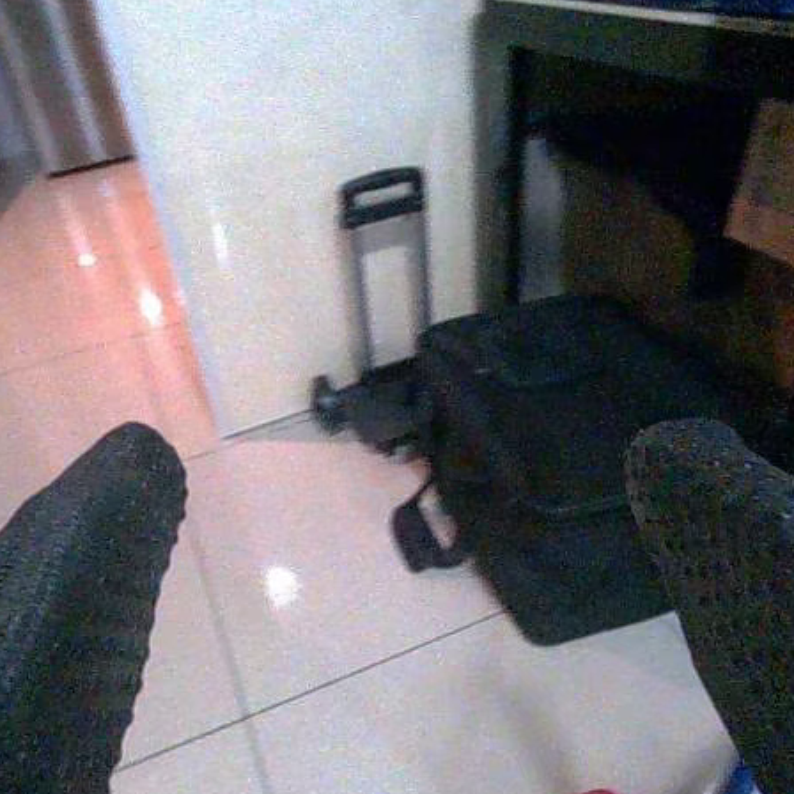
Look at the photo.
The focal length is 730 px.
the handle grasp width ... 7.5 centimeters
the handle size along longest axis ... 13.8 centimeters
